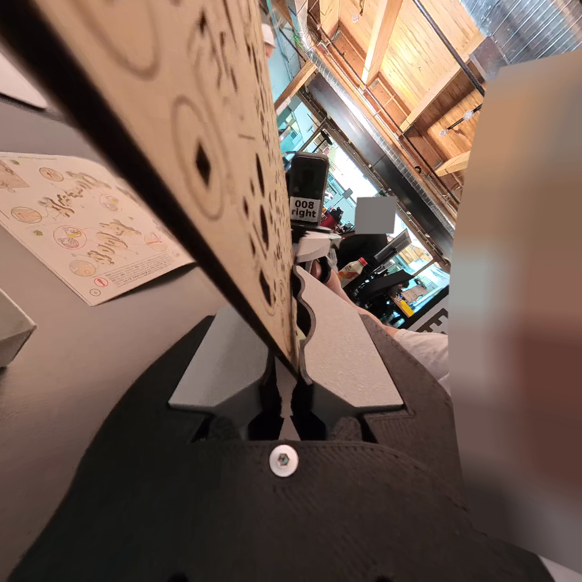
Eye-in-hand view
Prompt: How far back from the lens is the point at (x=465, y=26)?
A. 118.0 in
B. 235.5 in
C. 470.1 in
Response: A.

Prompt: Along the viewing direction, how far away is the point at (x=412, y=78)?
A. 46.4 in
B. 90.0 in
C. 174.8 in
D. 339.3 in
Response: C.

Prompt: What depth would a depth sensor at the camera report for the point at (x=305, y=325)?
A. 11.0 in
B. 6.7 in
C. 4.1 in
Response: C.

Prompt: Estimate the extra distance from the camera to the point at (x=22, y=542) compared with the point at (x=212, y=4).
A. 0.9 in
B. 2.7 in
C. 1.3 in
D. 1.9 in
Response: D.

